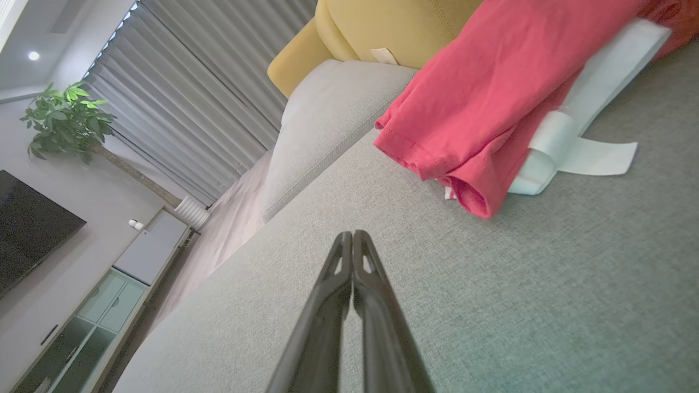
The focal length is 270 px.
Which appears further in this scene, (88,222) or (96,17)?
(96,17)

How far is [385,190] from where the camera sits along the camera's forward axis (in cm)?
26.1

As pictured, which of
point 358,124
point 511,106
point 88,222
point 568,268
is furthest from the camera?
point 88,222

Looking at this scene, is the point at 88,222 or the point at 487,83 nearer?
the point at 487,83

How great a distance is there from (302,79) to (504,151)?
2853mm

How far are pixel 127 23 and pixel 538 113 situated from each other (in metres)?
4.331

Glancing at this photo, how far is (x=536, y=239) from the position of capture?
148 millimetres

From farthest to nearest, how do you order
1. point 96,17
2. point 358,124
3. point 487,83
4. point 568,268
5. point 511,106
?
point 96,17
point 358,124
point 487,83
point 511,106
point 568,268

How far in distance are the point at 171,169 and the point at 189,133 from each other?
62.0cm

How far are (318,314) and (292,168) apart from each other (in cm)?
66.7

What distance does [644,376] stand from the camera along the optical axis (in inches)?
3.79

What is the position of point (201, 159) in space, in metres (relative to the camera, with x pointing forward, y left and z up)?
(3.762, 2.090, 0.824)

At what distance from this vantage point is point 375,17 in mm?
728

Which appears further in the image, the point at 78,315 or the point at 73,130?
the point at 73,130

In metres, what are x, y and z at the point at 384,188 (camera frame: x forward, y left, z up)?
(0.266, -0.034, 0.029)

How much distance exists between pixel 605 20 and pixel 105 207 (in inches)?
145.46

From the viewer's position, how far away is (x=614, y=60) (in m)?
0.146

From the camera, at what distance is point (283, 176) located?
713mm

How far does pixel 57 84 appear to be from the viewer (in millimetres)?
3032

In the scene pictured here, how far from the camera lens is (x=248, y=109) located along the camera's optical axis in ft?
11.583

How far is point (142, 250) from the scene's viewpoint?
7.748ft

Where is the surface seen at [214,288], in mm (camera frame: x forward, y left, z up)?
(419, 212, -110)

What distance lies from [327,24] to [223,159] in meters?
2.876
